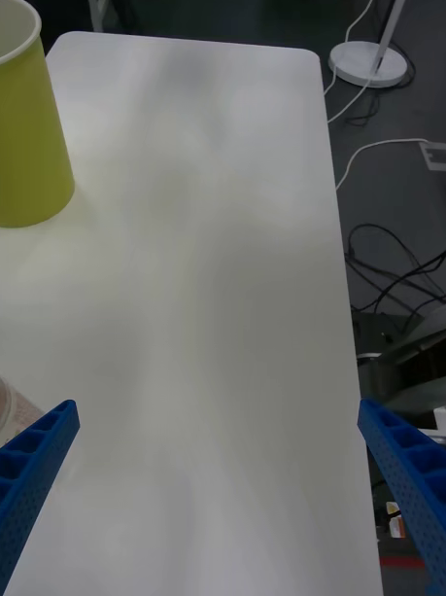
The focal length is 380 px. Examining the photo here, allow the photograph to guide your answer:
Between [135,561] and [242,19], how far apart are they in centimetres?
322.9

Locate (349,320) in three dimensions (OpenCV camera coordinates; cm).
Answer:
(16.5, 2.9, 49.9)

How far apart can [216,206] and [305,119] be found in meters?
0.300

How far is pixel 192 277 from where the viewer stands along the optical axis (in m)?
0.527

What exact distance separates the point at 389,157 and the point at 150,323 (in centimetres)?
192.6

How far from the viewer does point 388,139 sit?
2041 millimetres

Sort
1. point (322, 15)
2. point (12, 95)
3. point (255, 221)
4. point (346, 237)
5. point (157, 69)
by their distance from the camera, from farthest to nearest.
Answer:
1. point (322, 15)
2. point (346, 237)
3. point (157, 69)
4. point (255, 221)
5. point (12, 95)

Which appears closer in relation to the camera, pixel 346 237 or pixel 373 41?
pixel 346 237

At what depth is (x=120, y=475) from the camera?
1.268 ft

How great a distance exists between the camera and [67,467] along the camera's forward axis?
39.0 centimetres

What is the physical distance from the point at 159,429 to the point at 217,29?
9.649 ft

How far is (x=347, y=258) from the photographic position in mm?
1607

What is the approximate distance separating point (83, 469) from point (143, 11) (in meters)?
3.254

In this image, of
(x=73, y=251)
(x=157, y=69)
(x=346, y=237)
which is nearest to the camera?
(x=73, y=251)

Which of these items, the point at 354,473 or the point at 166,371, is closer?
the point at 354,473

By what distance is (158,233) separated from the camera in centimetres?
57.0

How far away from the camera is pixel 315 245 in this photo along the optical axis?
1.859 ft

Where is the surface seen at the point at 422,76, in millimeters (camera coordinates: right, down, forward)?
(1254, -1396, 2401)

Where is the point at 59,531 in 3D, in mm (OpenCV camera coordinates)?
(-156, 223, 358)

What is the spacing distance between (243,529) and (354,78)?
100.24 inches

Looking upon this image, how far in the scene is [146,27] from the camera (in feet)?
8.466

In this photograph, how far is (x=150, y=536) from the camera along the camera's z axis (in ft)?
1.177

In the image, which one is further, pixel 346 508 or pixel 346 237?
pixel 346 237
